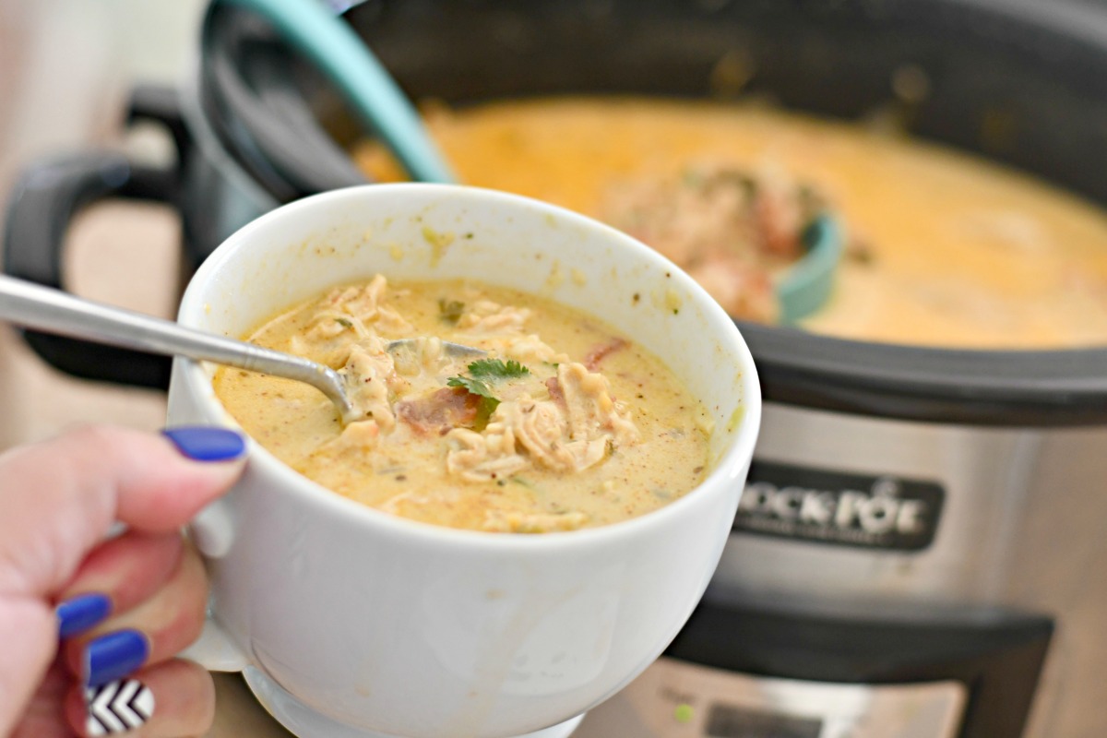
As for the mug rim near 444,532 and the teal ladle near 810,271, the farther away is the teal ladle.
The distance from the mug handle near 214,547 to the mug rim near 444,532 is 2 inches.
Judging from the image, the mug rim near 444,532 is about 4 inches long.
